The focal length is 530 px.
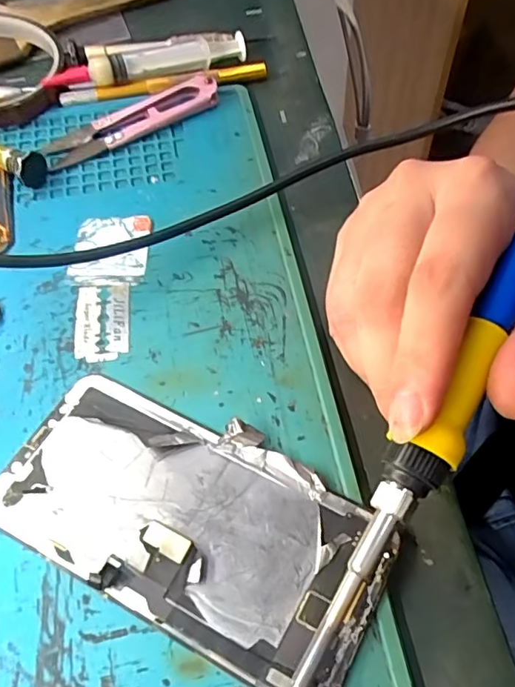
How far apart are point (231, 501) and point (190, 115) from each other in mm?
215

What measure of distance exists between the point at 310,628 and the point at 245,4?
0.370 m

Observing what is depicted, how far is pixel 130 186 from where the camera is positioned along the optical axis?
277 millimetres

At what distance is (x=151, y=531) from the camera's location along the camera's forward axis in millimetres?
174

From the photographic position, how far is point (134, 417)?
20.4 cm

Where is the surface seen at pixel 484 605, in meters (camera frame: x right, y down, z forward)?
(0.075, 0.087, 0.161)

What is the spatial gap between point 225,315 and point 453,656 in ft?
0.505

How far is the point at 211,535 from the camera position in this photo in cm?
17.7

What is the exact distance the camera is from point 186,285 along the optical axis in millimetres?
240

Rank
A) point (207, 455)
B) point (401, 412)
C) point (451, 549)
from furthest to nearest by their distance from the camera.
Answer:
point (207, 455), point (451, 549), point (401, 412)

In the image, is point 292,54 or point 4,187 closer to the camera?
point 4,187

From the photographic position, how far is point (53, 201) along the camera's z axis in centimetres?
27.6

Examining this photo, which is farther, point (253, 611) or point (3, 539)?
point (3, 539)

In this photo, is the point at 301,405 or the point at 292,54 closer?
the point at 301,405

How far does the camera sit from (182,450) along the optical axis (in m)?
0.195

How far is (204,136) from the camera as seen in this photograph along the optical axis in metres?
0.294

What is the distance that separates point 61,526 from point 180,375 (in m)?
0.071

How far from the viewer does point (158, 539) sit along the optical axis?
173 millimetres

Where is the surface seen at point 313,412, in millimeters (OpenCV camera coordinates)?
(22, 27, 203)

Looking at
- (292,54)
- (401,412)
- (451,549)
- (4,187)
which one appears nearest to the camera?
(401,412)

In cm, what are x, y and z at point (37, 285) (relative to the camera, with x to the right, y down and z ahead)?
(-9.6, -2.4, 24.5)

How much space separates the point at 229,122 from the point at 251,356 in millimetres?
148

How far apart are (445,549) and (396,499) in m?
0.041
